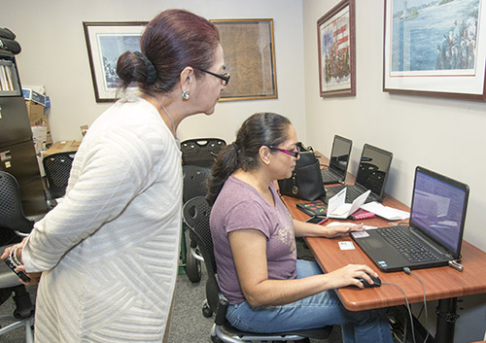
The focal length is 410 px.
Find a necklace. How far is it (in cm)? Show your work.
Position in the image: (168, 116)
Edge pixels: (154, 96), (176, 137)
Size in the image = √((176 − 154)² + (137 − 96)²) = 47 px
Actual size ≈ 13.0 cm
Depth = focal length × actual size ÷ size in the image = 410 × 13.0 ÷ 47 = 113.4 cm
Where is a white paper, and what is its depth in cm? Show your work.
Position in the image: (386, 211)
Edge pixels: (362, 205), (408, 217)
Size in the image = √((408 − 362)² + (217 − 205)²) = 48 px
Actual size ≈ 22.2 cm
Depth = focal length × actual size ÷ size in the image = 410 × 22.2 ÷ 48 = 189.6 cm
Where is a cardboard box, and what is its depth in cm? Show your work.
Position in the image: (62, 147)
Edge pixels: (44, 152), (80, 143)
Size in the image = √((80 − 44)² + (152 − 143)²) = 37 px
Actual size ≈ 30.9 cm
Depth = focal length × actual size ÷ size in the image = 410 × 30.9 ÷ 37 = 342.4 cm
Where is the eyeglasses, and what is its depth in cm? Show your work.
Position in the image: (287, 152)
Edge pixels: (268, 147), (298, 154)
Size in the image = √((298 − 268)² + (154 − 147)²) = 31 px
Actual size ≈ 12.3 cm
Depth = focal length × actual size ÷ size in the image = 410 × 12.3 ÷ 31 = 162.7 cm
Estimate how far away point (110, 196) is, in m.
1.006
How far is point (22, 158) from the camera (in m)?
2.776
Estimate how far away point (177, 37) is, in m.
1.106
